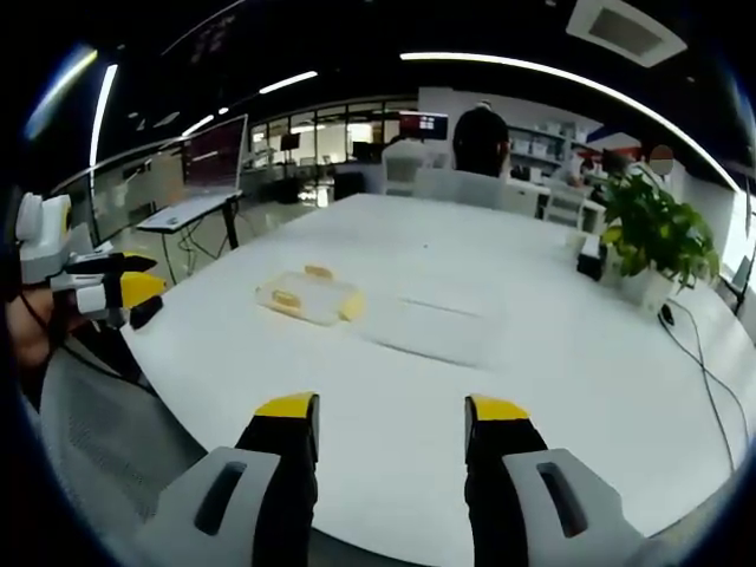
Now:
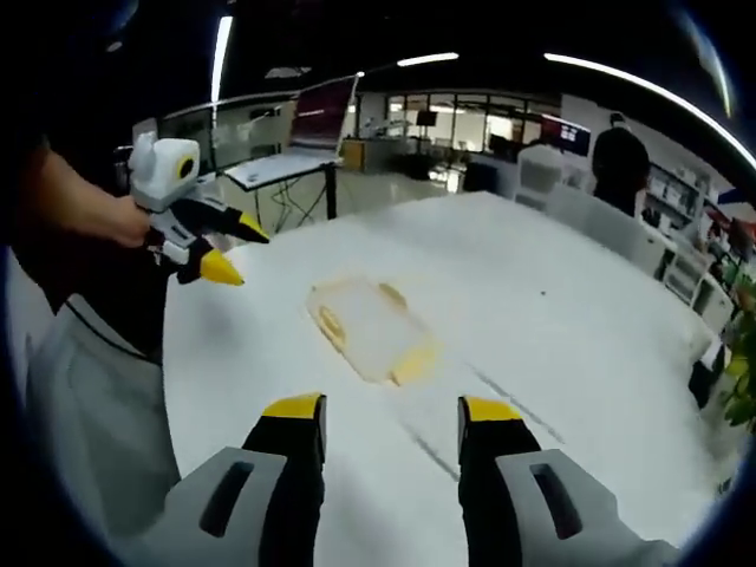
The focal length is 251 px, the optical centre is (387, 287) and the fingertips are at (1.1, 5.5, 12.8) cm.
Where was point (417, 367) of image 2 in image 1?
[359, 307]
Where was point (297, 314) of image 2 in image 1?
[253, 308]
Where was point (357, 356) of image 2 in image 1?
[313, 312]
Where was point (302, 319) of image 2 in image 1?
[258, 310]
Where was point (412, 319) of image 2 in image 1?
[342, 284]
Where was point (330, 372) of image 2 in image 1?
[295, 334]
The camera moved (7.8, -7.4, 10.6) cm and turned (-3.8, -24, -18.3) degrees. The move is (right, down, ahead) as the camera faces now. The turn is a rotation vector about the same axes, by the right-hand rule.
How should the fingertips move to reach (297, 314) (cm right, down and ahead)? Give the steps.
In image 1: (253, 308)
Lens distortion: too large to triangulate
Depth by eye ~ 33.3 cm
Right of the camera ~ -12.6 cm
Down from the camera ~ 3.8 cm
From the fingertips = (right, down, depth) - fingertips = (-12.6, 3.8, 33.3) - (1.1, 5.5, 12.8) = (-13.7, -1.7, 20.5) cm
Between the fingers? no
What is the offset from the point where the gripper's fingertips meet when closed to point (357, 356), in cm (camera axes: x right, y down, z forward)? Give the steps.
In image 1: (313, 312)
Lens distortion: small
Without the rotation = (313, 312) rotated by (3.8, 24, 18.3) degrees = (417, 288)
Disparity in y = 288 - 356 = -68 px
Pixels from centre = 288 - 287 = 1 px
Depth = (focal length * move down - pixels from centre * move ahead) / disparity = (251 * (-7.4) - 1 * 10.6) / (-68) = (-1857.4 - 10.6) / (-68) = -1868 / (-68) = 27.5 cm
Right of the camera ~ -3.4 cm
Down from the camera ~ 7.7 cm
From the fingertips = (right, down, depth) - fingertips = (-3.4, 7.7, 27.5) - (1.1, 5.5, 12.8) = (-4.5, 2.2, 14.7) cm
Between the fingers? no
